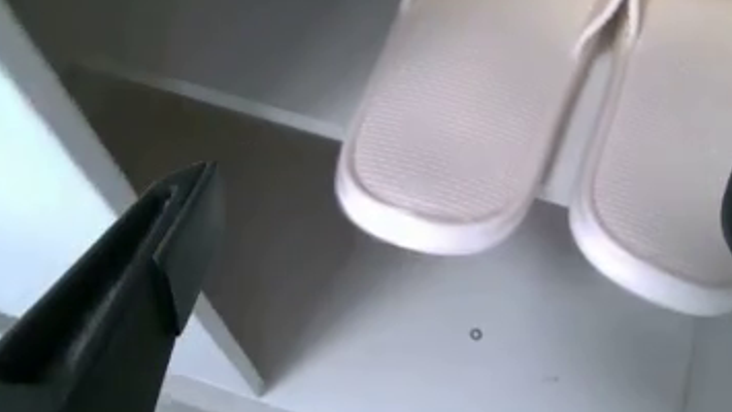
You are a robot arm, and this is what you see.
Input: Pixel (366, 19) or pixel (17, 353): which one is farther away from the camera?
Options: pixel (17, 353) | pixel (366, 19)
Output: pixel (366, 19)
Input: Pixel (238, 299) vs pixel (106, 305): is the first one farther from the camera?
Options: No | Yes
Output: Yes
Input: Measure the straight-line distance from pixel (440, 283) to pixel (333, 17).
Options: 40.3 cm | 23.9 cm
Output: 23.9 cm
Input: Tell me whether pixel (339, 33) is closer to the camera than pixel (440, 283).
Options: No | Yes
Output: Yes
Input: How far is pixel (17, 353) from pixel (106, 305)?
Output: 1.2 cm
